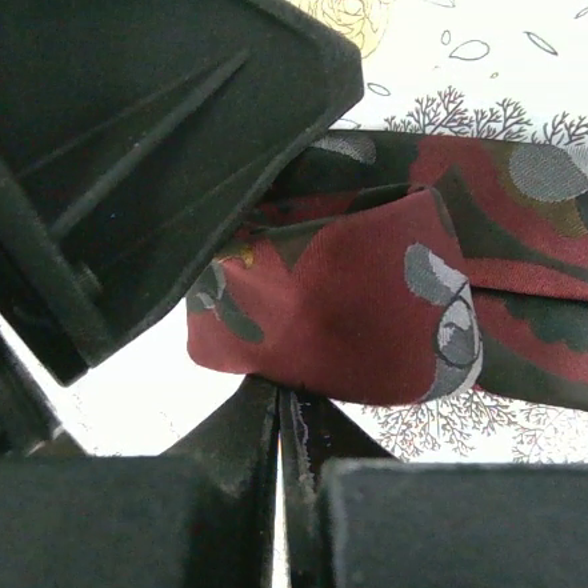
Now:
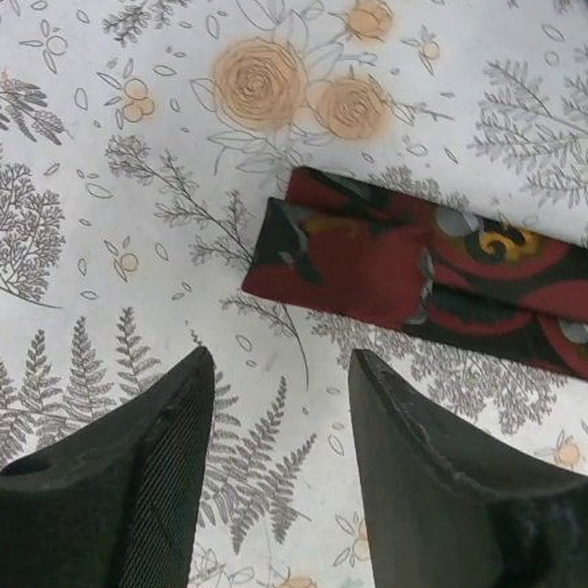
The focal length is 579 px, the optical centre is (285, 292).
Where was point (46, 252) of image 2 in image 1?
out of view
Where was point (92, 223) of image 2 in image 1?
hidden
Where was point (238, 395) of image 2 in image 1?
hidden
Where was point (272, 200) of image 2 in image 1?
moved
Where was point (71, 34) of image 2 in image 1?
out of view
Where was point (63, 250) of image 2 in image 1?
out of view
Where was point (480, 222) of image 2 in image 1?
out of view
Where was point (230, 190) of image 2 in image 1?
hidden
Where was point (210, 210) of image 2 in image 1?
hidden
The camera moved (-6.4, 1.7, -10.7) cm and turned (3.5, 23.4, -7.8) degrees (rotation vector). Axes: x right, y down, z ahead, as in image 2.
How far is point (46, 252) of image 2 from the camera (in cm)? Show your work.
Same point in image 1: out of view, so can't triangulate
Depth: about 23.8 cm
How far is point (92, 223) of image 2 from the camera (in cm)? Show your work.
Same point in image 1: hidden, so can't triangulate
Depth: about 23.9 cm
